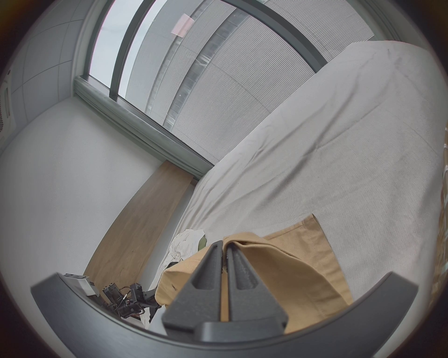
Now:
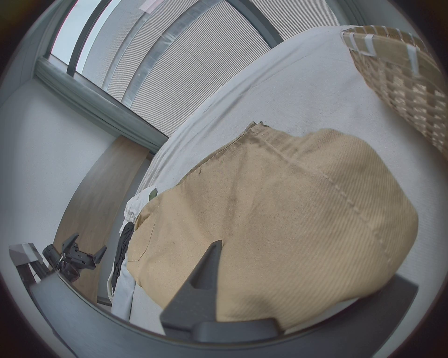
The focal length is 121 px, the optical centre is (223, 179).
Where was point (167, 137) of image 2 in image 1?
[211, 165]
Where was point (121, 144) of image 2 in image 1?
[167, 169]
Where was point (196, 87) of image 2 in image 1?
[240, 116]
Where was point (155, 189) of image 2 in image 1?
[204, 237]
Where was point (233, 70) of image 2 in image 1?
[278, 98]
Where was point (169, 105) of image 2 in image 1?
[213, 134]
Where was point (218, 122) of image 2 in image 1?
[279, 191]
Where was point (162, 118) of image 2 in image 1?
[206, 146]
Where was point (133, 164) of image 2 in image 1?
[178, 189]
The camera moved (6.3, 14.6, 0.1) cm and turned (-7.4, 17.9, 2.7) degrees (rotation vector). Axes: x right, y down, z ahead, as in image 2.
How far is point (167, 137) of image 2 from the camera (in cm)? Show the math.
Same point in image 1: (211, 165)
Lens distortion: too large to triangulate
Depth by eye ≈ 122.8 cm
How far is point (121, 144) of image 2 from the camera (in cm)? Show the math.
Same point in image 1: (167, 169)
Lens distortion: too large to triangulate
Depth by eye ≈ 100.9 cm
